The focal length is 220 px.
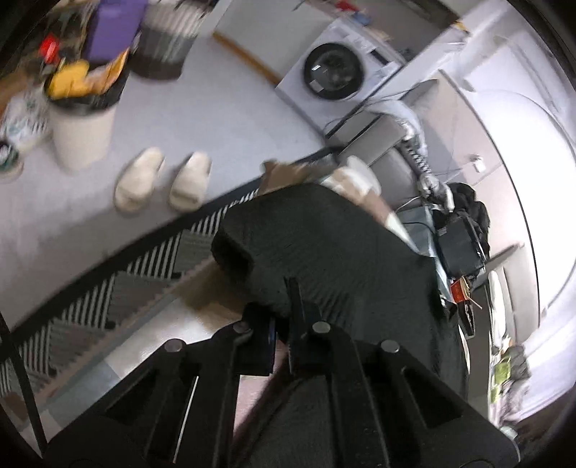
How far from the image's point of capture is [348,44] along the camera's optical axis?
4.820 ft

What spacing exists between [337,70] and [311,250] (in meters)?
2.146

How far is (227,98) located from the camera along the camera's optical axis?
1354 mm

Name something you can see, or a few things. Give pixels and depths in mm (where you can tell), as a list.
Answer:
- black shirt [335, 252]
- black-and-white striped rug [108, 288]: 534 mm
- white bin [81, 126]
- washing machine [338, 72]: 1662 mm

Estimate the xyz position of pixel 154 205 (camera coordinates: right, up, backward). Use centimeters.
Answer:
(-49.1, 9.3, -75.6)

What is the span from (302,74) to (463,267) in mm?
2024

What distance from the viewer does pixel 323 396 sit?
135mm

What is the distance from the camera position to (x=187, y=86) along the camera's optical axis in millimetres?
1185

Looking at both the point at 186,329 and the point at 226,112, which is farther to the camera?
the point at 226,112

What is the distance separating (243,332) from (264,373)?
18mm

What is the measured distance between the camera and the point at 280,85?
1845mm

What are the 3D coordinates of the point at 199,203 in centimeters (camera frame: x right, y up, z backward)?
(-33.1, 10.3, -85.4)

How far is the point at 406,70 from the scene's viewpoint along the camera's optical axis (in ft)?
5.153

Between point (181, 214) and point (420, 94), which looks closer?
point (181, 214)

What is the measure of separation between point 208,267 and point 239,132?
1250mm

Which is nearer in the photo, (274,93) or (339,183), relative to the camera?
(339,183)

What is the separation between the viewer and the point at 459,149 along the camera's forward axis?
1874mm

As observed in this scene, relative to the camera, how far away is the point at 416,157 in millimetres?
1661
